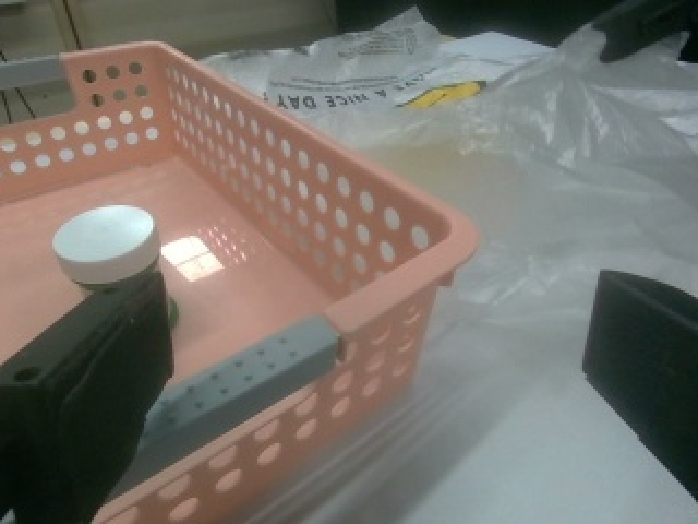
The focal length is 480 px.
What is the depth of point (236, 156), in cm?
27.7
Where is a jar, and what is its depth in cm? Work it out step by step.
Location: (105, 247)
Edges: (59, 265), (156, 227)
Size in pixels = sqrt((156 - 59)^2 + (265 - 227)^2) = 104 px
Actual size: about 4.0 cm
Distance from the camera = focal length * actual size / size in pixels = 480 * 4.0 / 104 = 18.5 cm
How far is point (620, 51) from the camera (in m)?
0.251
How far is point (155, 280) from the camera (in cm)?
8.4
